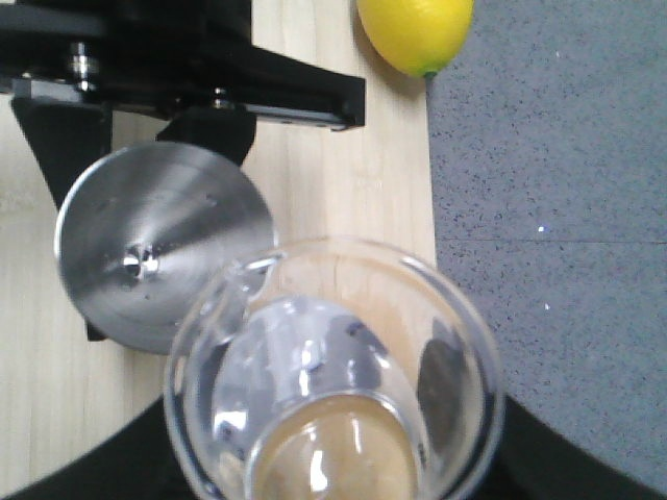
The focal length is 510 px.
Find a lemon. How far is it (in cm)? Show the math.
Pixel: (418, 35)
Opposite edges: (369, 38), (465, 38)
Span in pixels = 465 - 369 = 96 px
True span ≈ 5.4 cm
Distance from the camera = focal length × true span / span in pixels = 510 × 5.4 / 96 = 28.7 cm
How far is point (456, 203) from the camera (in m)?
0.356
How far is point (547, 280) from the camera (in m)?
0.384
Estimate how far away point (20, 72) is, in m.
0.146
